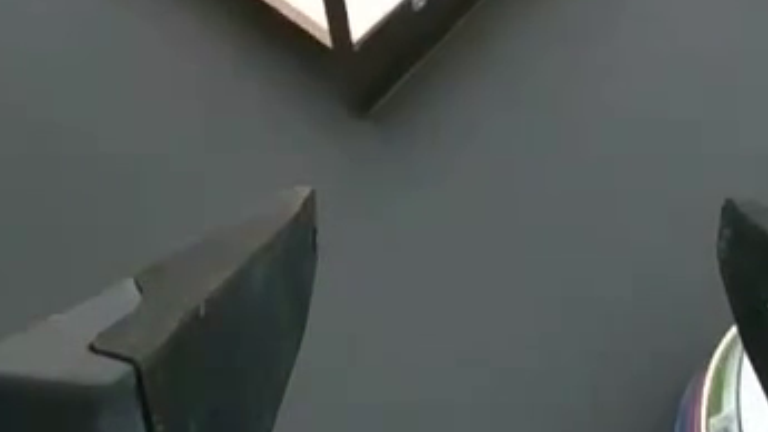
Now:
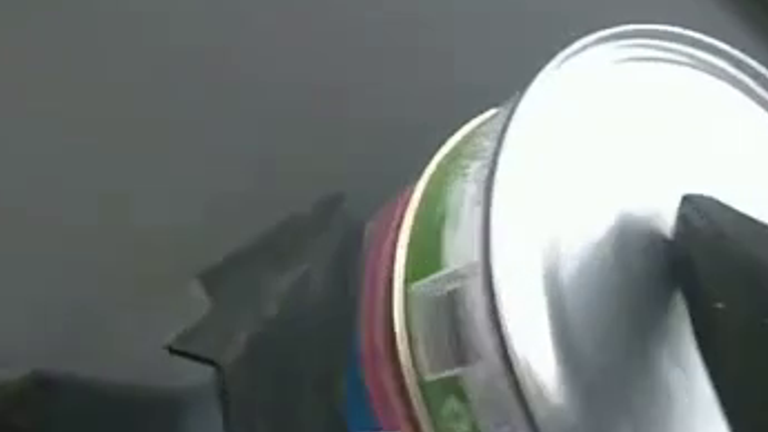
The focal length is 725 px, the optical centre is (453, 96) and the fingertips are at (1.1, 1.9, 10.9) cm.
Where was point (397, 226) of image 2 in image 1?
[701, 392]
